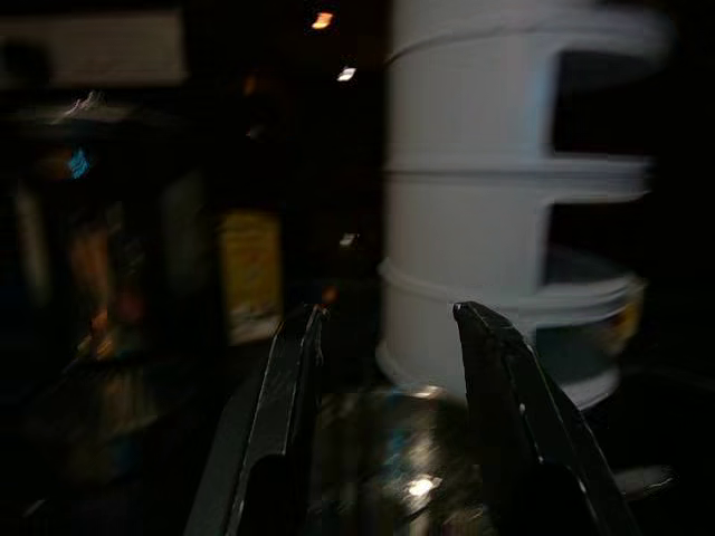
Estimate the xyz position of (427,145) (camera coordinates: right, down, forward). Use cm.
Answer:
(5.6, -10.1, 37.9)

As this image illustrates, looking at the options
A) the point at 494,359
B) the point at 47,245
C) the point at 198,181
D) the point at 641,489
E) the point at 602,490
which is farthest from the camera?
the point at 198,181

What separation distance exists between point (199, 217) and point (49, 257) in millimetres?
142

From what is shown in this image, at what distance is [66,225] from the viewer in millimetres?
385

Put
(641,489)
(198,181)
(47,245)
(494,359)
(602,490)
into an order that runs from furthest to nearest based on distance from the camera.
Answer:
(198,181)
(47,245)
(641,489)
(494,359)
(602,490)

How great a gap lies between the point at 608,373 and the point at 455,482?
29.1 centimetres

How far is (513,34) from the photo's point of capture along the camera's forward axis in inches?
12.85

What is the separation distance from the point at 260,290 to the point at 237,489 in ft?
1.627

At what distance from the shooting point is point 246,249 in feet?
1.735

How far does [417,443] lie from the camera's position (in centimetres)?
27.8

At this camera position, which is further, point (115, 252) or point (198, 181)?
point (198, 181)

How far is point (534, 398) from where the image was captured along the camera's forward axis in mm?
73

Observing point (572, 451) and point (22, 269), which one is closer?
point (572, 451)

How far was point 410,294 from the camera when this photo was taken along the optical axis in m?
0.416

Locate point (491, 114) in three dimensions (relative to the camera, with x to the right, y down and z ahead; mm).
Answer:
(100, -116, 345)

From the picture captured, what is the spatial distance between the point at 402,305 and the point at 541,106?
205mm

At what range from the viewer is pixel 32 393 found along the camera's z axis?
41.3 centimetres

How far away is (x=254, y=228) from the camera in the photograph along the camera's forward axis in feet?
1.746

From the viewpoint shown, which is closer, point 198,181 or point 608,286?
point 608,286

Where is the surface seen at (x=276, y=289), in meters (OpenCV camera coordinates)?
(-0.104, 0.029, 0.557)

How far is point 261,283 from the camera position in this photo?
0.545 meters

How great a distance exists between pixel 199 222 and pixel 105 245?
0.103 metres

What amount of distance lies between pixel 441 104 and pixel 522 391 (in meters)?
0.330
